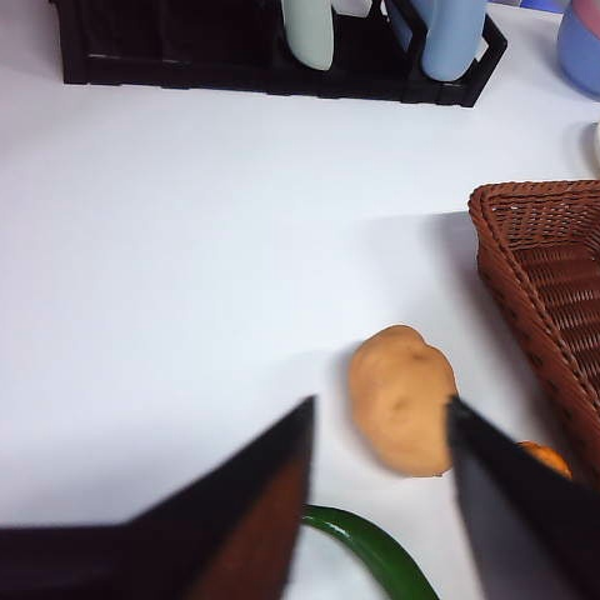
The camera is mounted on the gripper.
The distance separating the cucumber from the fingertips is 20.6 centimeters.
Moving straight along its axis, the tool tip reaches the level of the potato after 16.2 centimeters.
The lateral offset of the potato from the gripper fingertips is 1.0 centimeters right.
